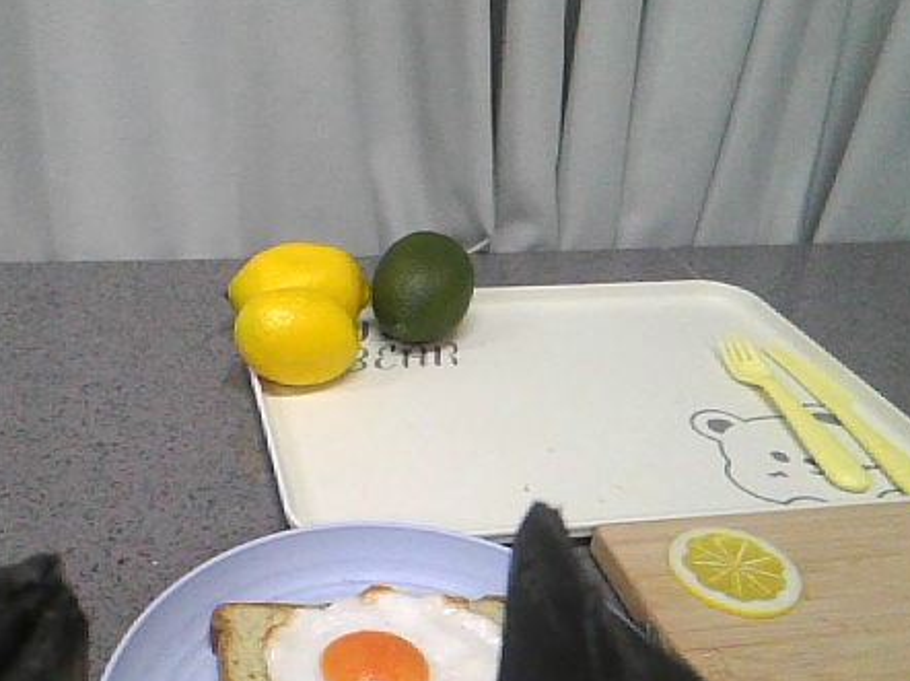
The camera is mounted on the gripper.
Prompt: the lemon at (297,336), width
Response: 7.4 centimeters

